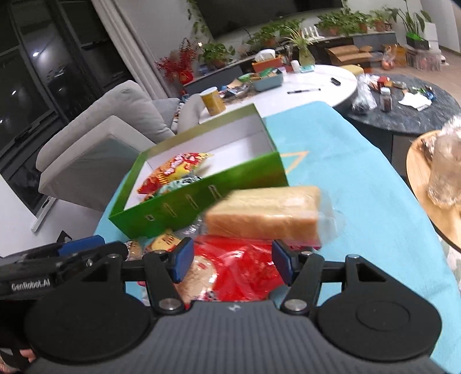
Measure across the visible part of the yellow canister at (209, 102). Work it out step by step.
True size ≈ 7.8 cm
Edges: (204, 105), (220, 97)
Size in the image = √((220 - 204)² + (105 - 97)²) = 18 px
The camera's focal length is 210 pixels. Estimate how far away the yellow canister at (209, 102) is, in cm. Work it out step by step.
Distance from the camera = focal length × true size / size in the image = 210 × 7.8 / 18 = 91.0 cm
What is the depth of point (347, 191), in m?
0.244
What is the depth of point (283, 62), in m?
1.031
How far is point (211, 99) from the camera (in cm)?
87.4
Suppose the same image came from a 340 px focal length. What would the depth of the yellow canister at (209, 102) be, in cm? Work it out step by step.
Distance from the camera = focal length × true size / size in the image = 340 × 7.8 / 18 = 147.3 cm
